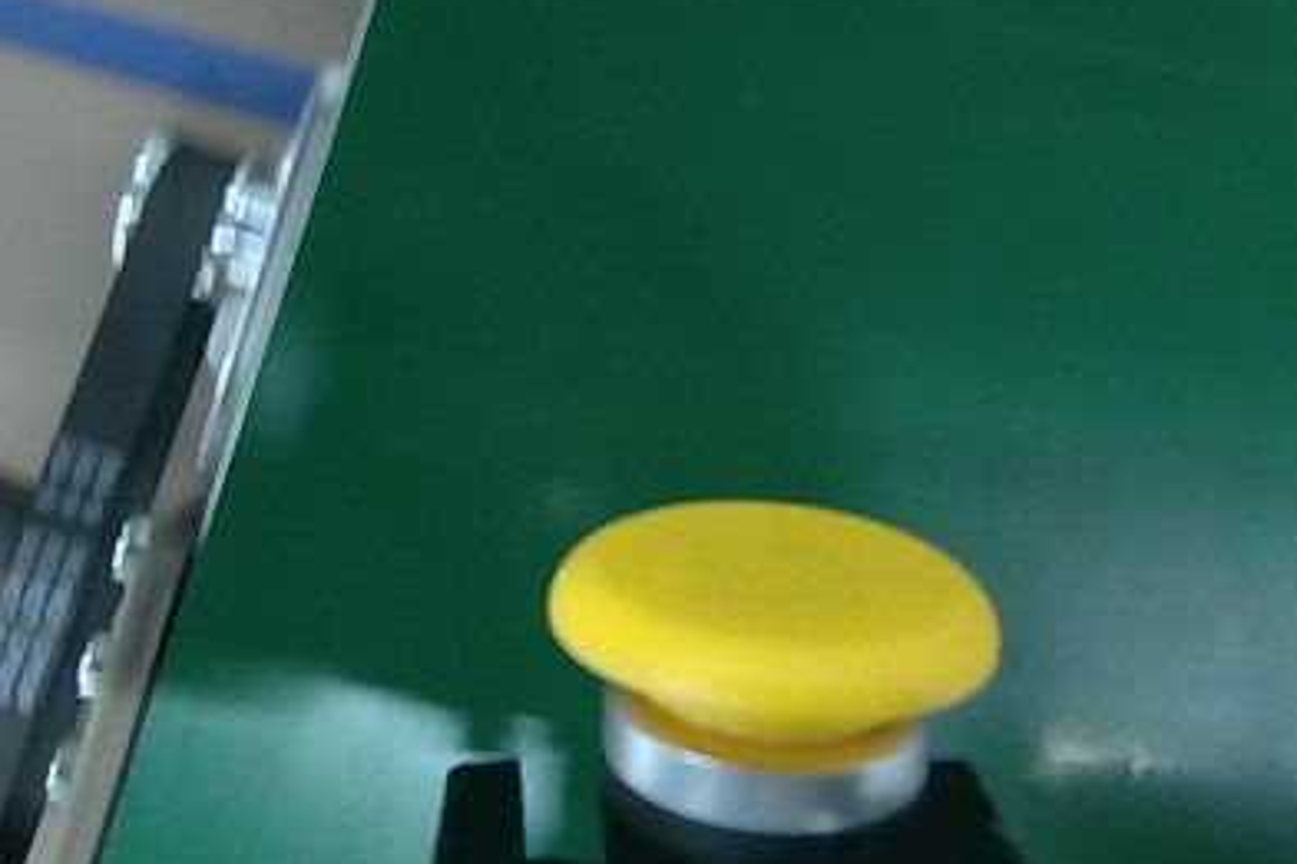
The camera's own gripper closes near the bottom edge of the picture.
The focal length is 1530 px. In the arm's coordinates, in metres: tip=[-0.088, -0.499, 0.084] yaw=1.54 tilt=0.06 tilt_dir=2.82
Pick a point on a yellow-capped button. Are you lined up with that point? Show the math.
Yellow-capped button: pixel (782, 627)
Spot straight below the gripper: (691, 782)
Error right in the picture ≈ 0.002 m
Error up in the picture ≈ 0.036 m
Picture right, in the arm's axes = (cos(yaw), sin(yaw)) = (cos(1.54), sin(1.54)) = (0.031, 1.000)
Picture up, in the arm's axes = (-sin(yaw), cos(yaw)) = (-1.000, 0.031)
Move = error right · picture right + error up · picture up = 0.002 · (0.031, 1.000) + 0.036 · (-1.000, 0.031) = (-0.036, 0.003) m
Goal = tip + move = (-0.088, -0.499) + (-0.036, 0.003) = (-0.124, -0.496) m
Distance to move = √((-0.036)² + 0.003²) = 0.036 m
Lined up (within 0.02 m)? 0.036 ≥ 0.02, so no
